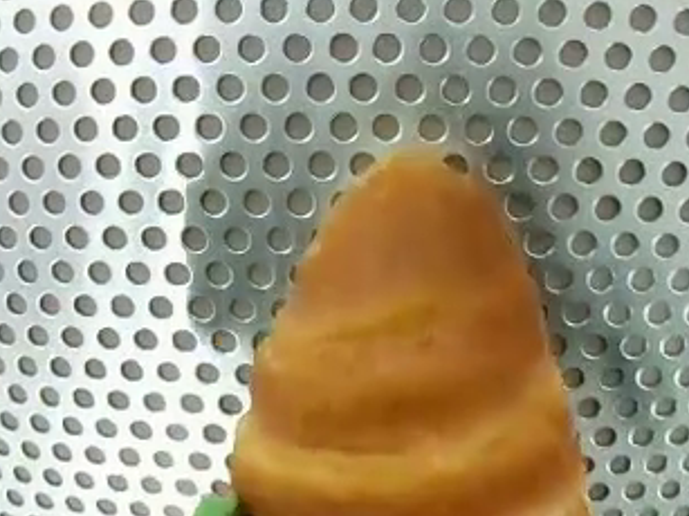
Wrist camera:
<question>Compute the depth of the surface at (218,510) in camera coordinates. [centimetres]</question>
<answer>It's 13.0 cm away.</answer>
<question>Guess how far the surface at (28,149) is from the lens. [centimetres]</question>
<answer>About 15.0 cm.</answer>
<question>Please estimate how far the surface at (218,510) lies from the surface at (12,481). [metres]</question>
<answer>Looks like 0.073 m.</answer>
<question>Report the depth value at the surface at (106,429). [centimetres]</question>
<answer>Estimated at 16.8 cm.</answer>
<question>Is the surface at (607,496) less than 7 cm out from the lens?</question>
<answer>no</answer>
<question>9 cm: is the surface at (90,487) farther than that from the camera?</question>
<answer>yes</answer>
